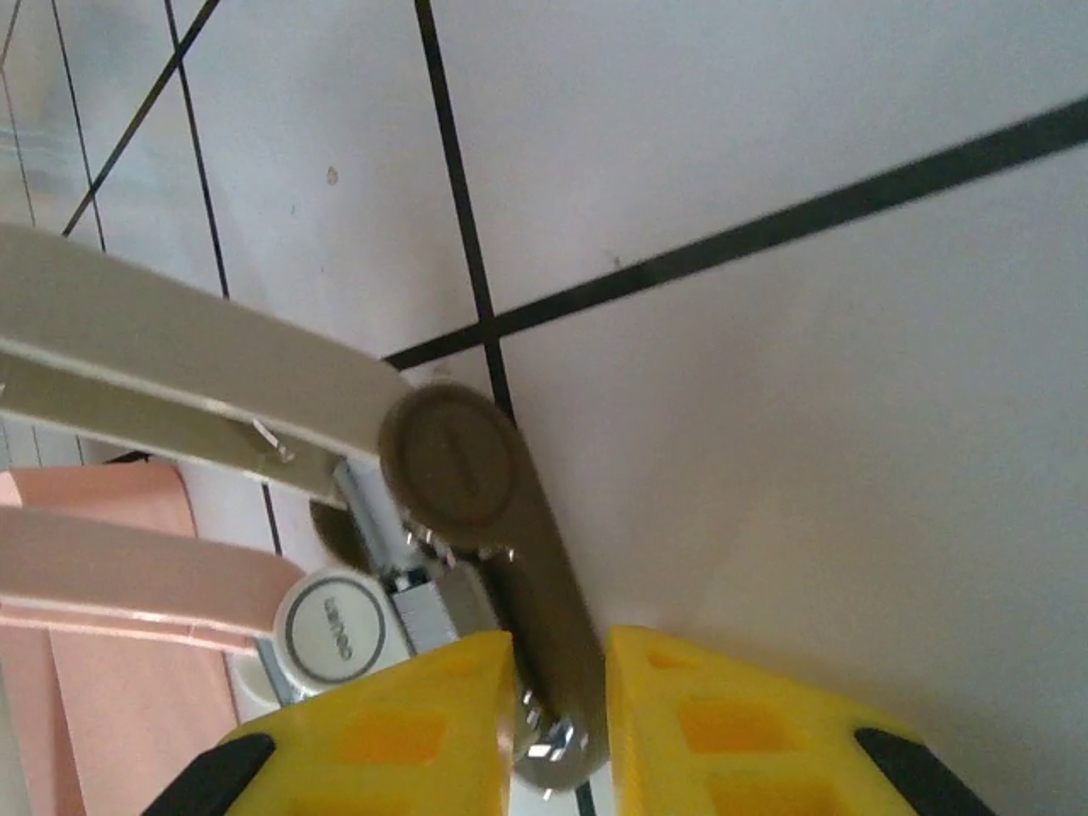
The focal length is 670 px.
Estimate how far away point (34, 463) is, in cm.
39.8
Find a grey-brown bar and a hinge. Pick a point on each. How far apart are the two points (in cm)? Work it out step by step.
Grey-brown bar: pixel (536, 580), depth: about 10.2 cm
Hinge: pixel (395, 561), depth: about 10.3 cm
Offset across the image: about 2.2 cm
Depth offset = 10.3 - 10.2 = 0.1 cm
Distance = sqrt(offset across the image^2 + depth offset^2) = sqrt(2.2^2 + 0.1^2) = 2.2 cm
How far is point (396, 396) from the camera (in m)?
0.097
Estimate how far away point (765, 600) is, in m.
0.085
